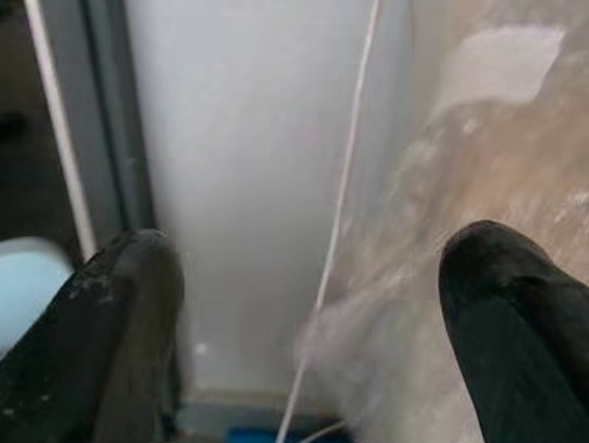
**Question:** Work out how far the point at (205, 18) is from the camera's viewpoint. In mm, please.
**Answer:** 669 mm

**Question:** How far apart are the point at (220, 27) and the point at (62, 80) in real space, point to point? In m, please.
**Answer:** 0.188 m

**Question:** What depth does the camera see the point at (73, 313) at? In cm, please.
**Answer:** 7.0 cm

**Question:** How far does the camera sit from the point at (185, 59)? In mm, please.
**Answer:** 698 mm

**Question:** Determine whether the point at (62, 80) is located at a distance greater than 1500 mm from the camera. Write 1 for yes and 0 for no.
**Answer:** 0

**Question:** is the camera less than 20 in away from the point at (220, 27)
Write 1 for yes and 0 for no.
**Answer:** 0

